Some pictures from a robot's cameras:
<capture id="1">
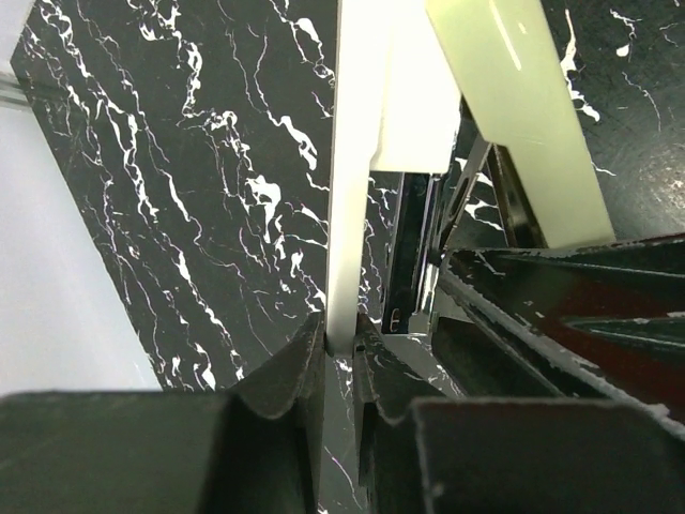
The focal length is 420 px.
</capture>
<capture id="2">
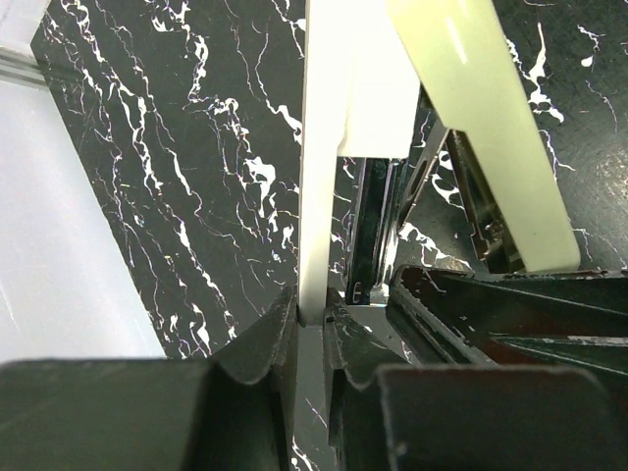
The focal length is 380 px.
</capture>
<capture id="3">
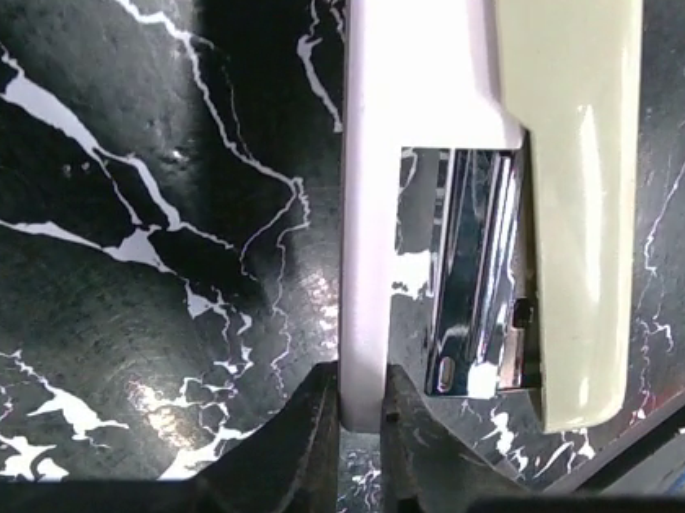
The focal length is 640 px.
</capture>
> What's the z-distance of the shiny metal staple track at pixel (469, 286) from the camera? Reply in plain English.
About 112mm.
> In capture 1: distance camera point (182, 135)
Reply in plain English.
It's about 393mm away.
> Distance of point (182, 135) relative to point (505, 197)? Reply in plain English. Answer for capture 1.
Close to 363mm.
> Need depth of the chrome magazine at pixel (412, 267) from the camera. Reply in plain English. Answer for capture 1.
The chrome magazine at pixel (412, 267) sits about 115mm away.
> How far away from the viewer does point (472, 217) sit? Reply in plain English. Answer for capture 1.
About 266mm.
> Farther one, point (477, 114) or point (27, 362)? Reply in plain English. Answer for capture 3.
Point (27, 362) is deeper.
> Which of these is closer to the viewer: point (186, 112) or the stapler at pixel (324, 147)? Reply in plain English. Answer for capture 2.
It looks like the stapler at pixel (324, 147) is nearer.
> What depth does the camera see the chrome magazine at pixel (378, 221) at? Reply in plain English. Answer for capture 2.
The camera is 111mm from the chrome magazine at pixel (378, 221).
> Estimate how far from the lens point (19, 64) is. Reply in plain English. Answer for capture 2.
Estimated at 553mm.
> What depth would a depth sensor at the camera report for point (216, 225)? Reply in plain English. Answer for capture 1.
Approximately 380mm.
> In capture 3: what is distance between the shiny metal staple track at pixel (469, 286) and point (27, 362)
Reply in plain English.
Somewhere around 90mm.
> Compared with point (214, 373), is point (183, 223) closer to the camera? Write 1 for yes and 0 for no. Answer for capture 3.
1
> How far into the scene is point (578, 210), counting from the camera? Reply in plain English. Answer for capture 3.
100mm or so.
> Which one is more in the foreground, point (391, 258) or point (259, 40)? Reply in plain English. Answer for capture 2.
That would be point (391, 258).
